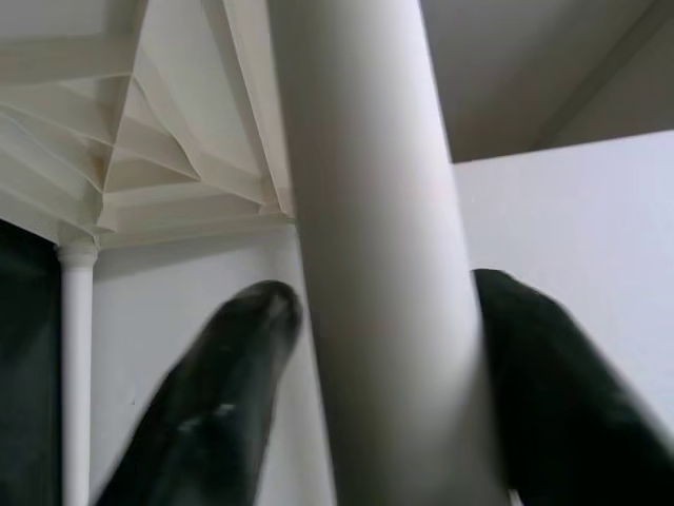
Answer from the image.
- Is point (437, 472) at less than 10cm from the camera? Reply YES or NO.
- YES
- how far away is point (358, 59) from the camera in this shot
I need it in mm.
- 75mm
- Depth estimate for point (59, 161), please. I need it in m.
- 0.417m
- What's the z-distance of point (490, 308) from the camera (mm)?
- 73mm
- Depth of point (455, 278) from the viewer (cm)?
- 7.3cm
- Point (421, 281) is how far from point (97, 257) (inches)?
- 27.0in
